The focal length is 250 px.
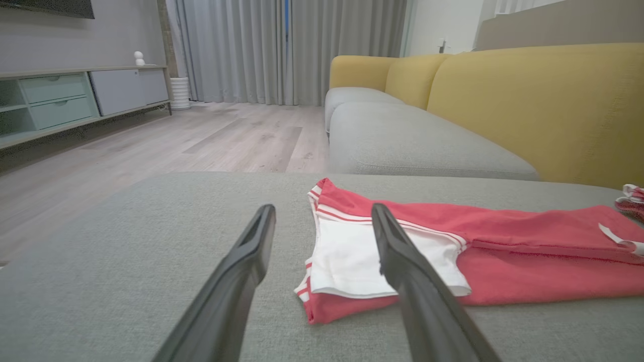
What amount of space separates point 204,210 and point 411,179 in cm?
34.7

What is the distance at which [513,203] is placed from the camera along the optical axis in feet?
1.195

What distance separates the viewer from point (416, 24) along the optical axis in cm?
263.0

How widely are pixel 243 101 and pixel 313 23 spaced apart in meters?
1.400

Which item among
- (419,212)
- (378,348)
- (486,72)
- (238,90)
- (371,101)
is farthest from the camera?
(238,90)

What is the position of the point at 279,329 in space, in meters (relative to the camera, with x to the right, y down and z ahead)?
(-0.032, 0.106, 0.187)

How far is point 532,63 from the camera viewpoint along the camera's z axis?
2.536ft

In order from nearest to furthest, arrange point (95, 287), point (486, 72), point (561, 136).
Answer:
point (95, 287), point (561, 136), point (486, 72)

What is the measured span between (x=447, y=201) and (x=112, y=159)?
1.828m

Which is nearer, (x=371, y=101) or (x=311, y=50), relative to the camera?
(x=371, y=101)

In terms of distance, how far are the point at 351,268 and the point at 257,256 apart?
0.497ft

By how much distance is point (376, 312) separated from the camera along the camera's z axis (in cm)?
20.1

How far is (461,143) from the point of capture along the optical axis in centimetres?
73.7

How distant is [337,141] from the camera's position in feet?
3.133

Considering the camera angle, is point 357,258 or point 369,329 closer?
point 369,329

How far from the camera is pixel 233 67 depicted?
3.354m

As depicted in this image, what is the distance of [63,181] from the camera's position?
3.847 feet

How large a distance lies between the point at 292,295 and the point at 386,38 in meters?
3.742

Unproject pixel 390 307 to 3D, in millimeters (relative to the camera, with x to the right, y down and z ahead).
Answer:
(57, 98, 204)

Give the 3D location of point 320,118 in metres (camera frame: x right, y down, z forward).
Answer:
(-0.016, -0.803, 2.713)

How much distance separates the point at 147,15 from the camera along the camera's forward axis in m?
2.516

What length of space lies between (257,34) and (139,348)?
12.374 feet
